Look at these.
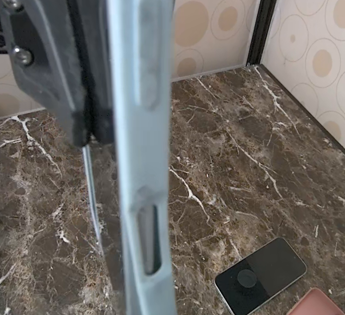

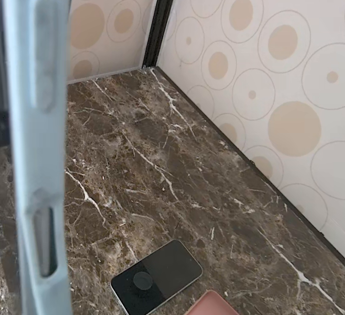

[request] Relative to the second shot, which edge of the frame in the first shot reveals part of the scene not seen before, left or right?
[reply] Left.
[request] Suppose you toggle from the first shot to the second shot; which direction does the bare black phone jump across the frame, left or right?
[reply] Left.
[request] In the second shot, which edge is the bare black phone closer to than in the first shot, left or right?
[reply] Left.
